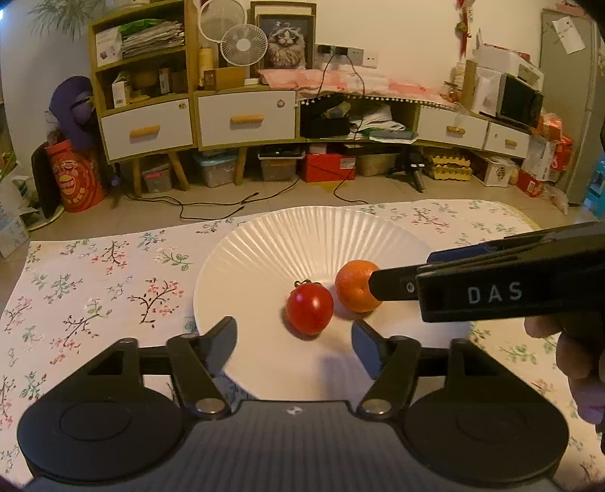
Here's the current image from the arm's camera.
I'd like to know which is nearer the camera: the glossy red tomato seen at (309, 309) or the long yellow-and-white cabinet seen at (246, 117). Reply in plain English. The closer one is the glossy red tomato.
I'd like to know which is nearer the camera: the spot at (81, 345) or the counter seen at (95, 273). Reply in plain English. The closer one is the spot at (81, 345).
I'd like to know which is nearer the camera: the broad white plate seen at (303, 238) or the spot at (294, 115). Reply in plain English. The closer one is the broad white plate seen at (303, 238).
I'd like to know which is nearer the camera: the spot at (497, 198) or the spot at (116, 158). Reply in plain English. The closer one is the spot at (116, 158).
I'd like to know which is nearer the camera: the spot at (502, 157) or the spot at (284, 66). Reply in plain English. The closer one is the spot at (284, 66).
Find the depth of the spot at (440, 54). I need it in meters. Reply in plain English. 1.045 m from the camera.
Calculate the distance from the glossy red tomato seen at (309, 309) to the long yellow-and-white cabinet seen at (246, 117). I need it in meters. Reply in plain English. Just about 0.930 m.
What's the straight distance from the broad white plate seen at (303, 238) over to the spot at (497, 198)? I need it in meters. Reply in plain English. Around 1.448 m.
